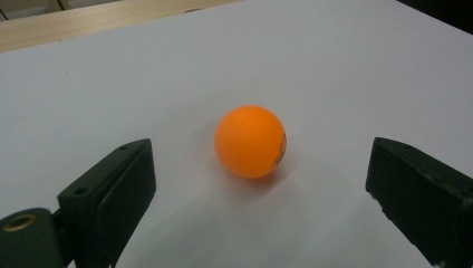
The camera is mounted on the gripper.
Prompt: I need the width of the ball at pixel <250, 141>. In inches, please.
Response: ~1.5 inches

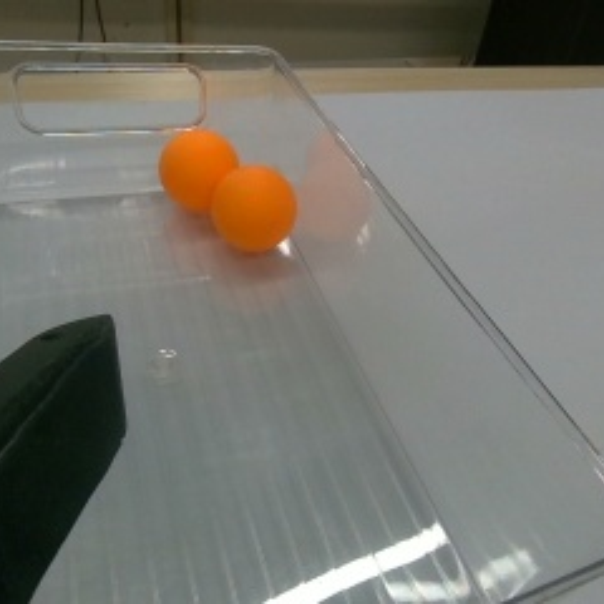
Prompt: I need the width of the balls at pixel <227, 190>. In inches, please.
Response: ~1.6 inches

